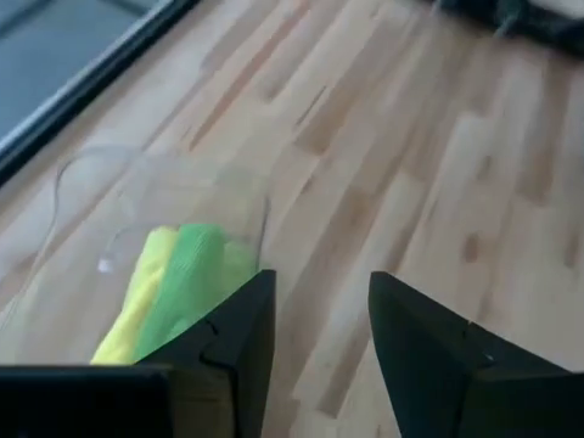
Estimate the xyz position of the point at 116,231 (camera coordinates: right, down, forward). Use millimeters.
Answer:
(-176, 13, 393)

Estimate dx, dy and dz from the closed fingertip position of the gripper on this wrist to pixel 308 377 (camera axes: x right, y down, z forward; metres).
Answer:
(0.004, 0.122, 0.241)

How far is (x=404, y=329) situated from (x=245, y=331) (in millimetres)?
33

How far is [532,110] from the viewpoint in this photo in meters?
0.534

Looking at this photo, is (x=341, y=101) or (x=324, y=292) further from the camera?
(x=341, y=101)

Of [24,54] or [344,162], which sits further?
[24,54]

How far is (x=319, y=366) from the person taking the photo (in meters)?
0.355

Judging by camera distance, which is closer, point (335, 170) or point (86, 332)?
point (86, 332)

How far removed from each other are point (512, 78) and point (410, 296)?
0.594m

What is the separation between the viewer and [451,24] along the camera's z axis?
23.53 inches

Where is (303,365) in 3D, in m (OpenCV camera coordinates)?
(0.010, 0.133, 0.354)

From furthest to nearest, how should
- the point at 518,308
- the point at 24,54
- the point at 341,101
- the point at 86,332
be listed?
the point at 24,54, the point at 341,101, the point at 518,308, the point at 86,332

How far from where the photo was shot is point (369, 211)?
43.5 cm

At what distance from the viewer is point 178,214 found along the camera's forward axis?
408mm

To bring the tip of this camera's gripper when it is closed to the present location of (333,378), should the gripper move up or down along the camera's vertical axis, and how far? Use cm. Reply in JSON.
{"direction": "down", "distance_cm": 12.4}

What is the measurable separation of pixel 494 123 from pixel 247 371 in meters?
0.545

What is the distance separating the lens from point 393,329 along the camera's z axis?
3.41 inches

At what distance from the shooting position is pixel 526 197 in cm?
46.6

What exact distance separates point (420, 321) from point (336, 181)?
1.242ft

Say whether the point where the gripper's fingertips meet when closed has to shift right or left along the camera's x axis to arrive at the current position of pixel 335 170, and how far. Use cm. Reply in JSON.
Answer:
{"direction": "right", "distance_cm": 3.9}

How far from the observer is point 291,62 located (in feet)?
1.724

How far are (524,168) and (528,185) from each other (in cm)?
2.5

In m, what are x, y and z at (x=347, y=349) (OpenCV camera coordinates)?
(0.051, 0.122, 0.365)

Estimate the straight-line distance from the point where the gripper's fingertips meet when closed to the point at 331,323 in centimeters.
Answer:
27.8

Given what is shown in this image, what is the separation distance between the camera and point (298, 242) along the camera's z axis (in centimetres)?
40.8

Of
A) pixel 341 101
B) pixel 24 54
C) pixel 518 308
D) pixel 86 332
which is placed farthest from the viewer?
pixel 24 54

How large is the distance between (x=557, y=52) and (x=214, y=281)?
615 mm
